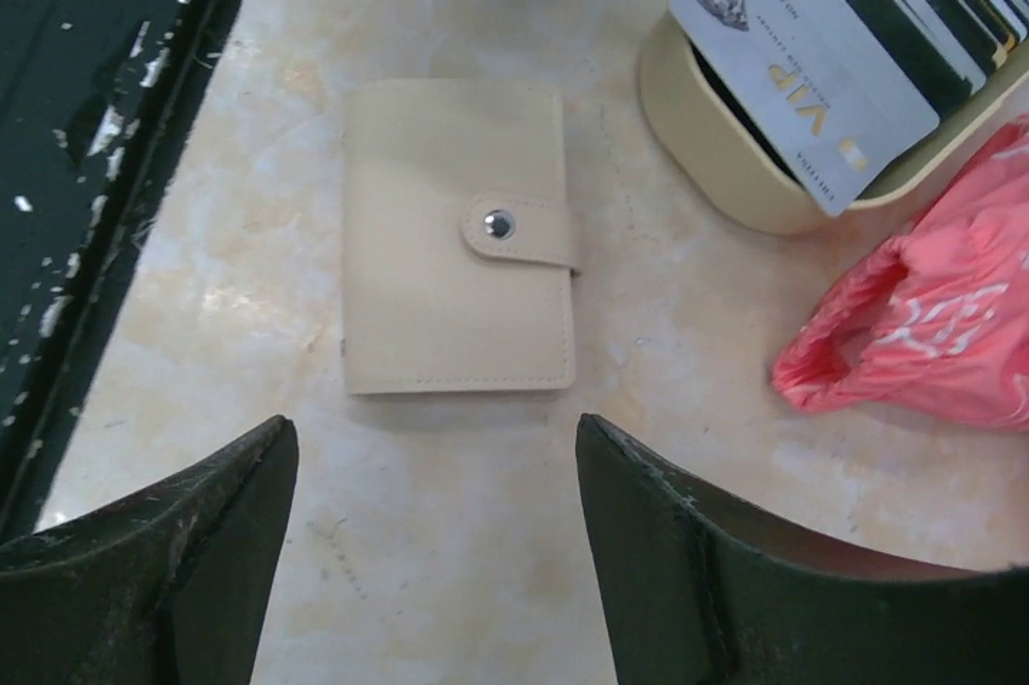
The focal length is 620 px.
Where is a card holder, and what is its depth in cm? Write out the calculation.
Position in the image: (458, 222)
Opposite edges: (460, 79), (460, 391)
Size in the image = 391 - 79 = 312 px
True size ≈ 10.5 cm
Distance from the camera = focal length × true size / size in the image = 620 × 10.5 / 312 = 20.9 cm
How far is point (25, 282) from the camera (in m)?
0.203
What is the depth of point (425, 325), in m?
0.198
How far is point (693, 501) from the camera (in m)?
0.094
